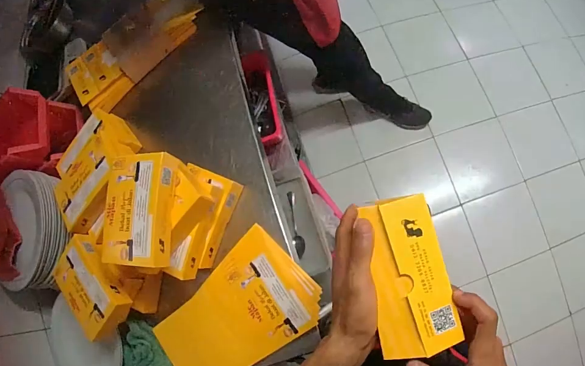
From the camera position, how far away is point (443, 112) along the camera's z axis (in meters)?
1.44

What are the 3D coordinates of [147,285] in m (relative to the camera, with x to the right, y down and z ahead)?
(-0.271, 0.173, 0.633)

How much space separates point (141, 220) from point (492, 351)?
0.46 m

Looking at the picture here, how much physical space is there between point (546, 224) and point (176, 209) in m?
1.38

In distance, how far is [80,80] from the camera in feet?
2.48

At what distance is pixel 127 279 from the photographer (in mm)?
595

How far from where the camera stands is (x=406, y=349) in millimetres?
325

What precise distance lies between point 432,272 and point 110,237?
0.43 metres

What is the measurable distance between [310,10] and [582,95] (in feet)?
4.38

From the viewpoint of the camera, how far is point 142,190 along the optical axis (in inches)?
19.48

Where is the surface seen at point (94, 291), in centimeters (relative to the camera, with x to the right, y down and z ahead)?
(-33.8, 16.0, 54.3)

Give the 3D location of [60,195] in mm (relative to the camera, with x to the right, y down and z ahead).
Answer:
(-439, 4, 604)

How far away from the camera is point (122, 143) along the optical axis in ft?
2.18

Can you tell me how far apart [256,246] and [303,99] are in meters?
1.06

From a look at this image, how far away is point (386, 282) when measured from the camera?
337 mm

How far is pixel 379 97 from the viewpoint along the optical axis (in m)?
1.34

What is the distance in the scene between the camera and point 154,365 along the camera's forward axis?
59.0 cm

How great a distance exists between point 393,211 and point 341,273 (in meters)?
0.08
